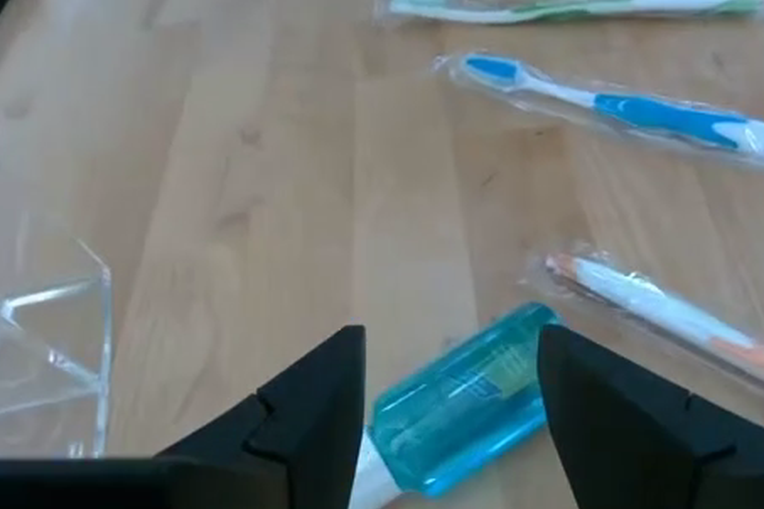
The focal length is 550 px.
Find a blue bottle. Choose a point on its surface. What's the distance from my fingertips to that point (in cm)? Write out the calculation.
Where the fingertips would meet: at (449, 343), depth ≈ 11.0 cm
Blue bottle: at (459, 412), depth ≈ 15.8 cm
Ahead = object depth - fingertip depth = 15.8 - 11.0 = 4.8 cm
Right of the fingertips ≈ 0.7 cm
Down from the fingertips ≈ 2.8 cm
Straight-line distance = sqrt(ahead^2 + right^2 + down^2) = sqrt(4.8^2 + 0.7^2 + 2.8^2) = 5.6 cm
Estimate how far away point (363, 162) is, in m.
0.246
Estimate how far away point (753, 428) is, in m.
0.064
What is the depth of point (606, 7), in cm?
27.8
